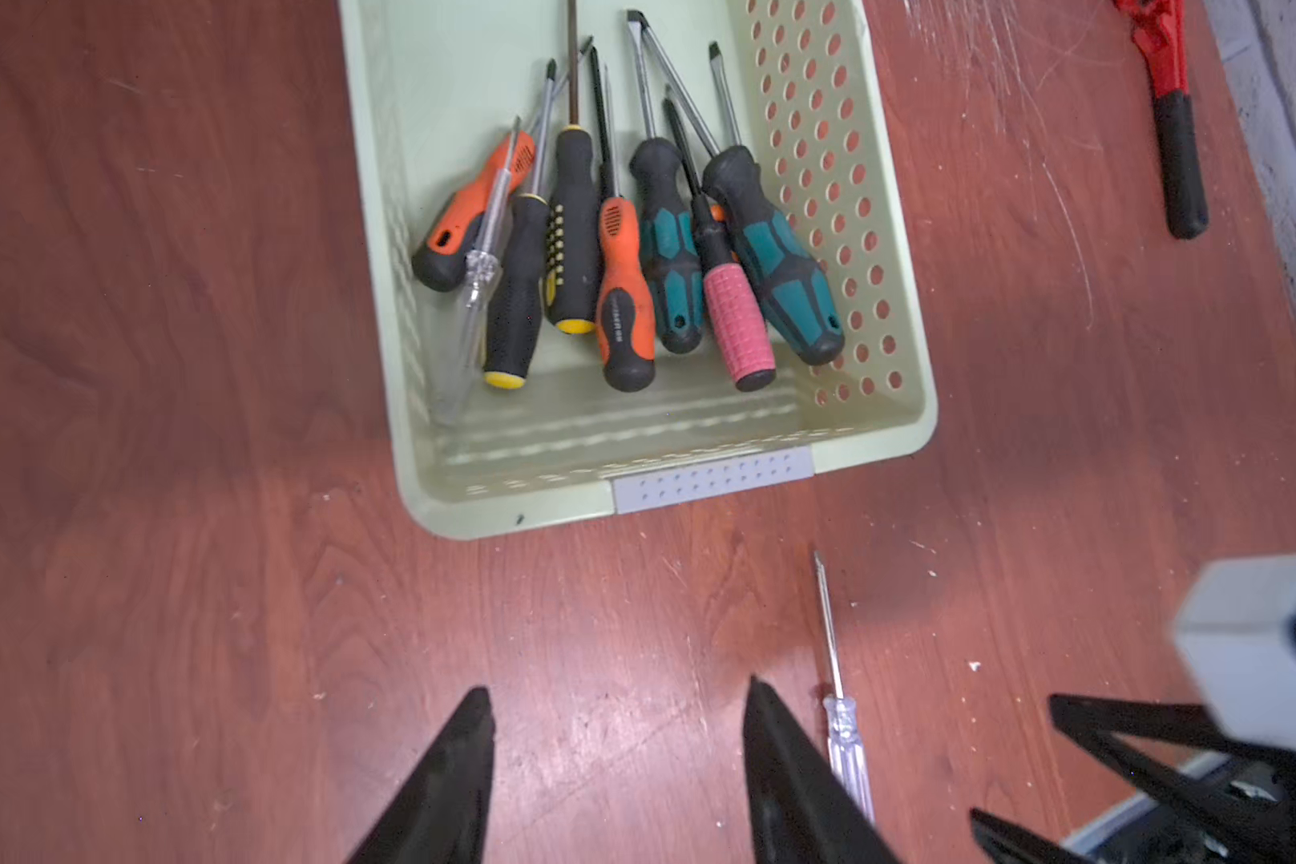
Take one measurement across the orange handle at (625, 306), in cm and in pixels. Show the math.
Actual size ~ 8.6 cm
Edges: (625, 199), (625, 391)
Apparent size = 391 - 199 = 192 px
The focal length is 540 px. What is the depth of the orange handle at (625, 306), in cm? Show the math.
Depth = focal length * actual size / apparent size = 540 * 8.6 / 192 = 24.2 cm
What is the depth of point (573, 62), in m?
0.283
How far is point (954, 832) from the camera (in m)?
0.290
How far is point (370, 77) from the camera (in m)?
0.189
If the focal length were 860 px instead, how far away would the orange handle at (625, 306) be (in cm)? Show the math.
Depth = focal length * actual size / apparent size = 860 * 8.6 / 192 = 38.5 cm
